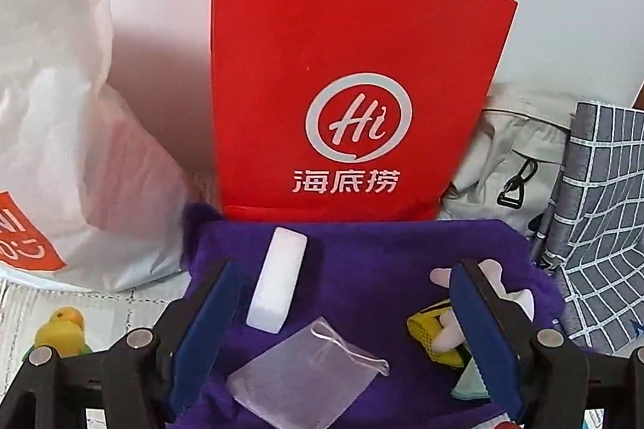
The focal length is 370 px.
Which is nearest the camera out of the purple cloth and the red paper bag near (351,100)? Reply in plain English.
The red paper bag is nearer.

Need the farther of the beige bag near (513,160) and the white sponge block from the camera. Reply in plain English.
The beige bag.

Give your best guess for how wide the white sponge block is. Use cm. Reply in plain English.
3.0 centimeters wide.

